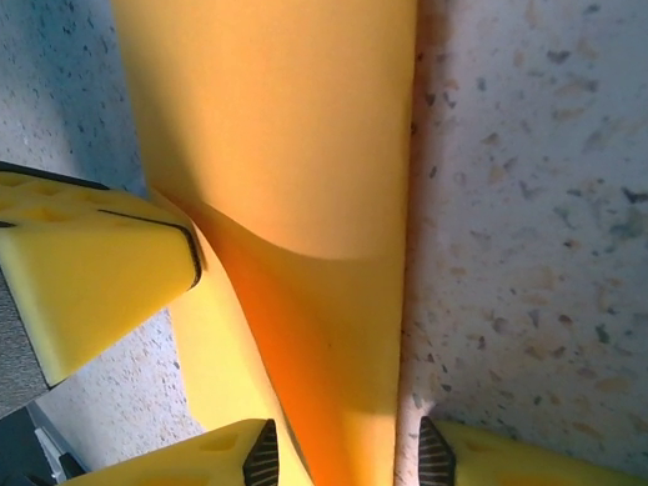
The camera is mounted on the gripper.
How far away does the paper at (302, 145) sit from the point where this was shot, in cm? 8.8 centimetres
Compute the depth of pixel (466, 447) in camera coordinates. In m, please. 0.074 metres
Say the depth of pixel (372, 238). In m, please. 0.083 metres
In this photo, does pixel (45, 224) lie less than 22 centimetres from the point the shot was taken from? yes
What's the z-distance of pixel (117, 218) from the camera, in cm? 11.6 centimetres
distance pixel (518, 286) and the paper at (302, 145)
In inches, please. 1.7 inches
